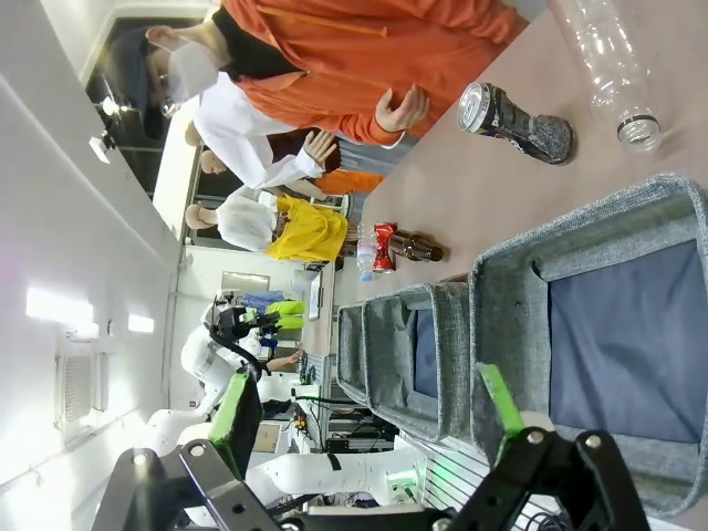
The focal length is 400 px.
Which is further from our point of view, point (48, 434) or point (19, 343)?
point (48, 434)

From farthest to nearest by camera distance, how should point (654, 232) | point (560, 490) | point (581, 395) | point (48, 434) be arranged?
1. point (48, 434)
2. point (581, 395)
3. point (654, 232)
4. point (560, 490)

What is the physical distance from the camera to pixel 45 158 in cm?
180.8

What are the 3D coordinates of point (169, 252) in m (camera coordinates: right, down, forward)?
(-2.328, -0.255, 4.690)

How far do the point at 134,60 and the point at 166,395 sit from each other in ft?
16.923

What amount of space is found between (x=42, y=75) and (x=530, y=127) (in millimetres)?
2445

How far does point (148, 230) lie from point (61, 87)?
2.282 metres

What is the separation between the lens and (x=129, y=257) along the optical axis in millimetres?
3445

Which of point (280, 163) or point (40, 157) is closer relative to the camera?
point (280, 163)

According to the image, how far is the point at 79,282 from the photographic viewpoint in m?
2.443

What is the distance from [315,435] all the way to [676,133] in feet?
7.891

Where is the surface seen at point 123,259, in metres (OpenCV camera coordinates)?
(-2.141, -0.126, 3.294)

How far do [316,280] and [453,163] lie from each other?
2327 millimetres

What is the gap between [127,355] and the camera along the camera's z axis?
11.446 ft

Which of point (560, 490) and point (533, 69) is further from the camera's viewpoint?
point (533, 69)

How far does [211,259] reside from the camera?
5292 mm

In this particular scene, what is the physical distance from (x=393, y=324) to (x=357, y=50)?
52.2cm

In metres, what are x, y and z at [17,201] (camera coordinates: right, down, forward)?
(-1.824, -0.384, 1.595)

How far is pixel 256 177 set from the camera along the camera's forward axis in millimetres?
1191

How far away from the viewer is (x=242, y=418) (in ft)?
0.401

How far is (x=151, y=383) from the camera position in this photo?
419.7 cm

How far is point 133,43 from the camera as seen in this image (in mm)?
552

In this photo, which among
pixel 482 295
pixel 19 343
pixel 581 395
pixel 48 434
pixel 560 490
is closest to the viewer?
pixel 560 490
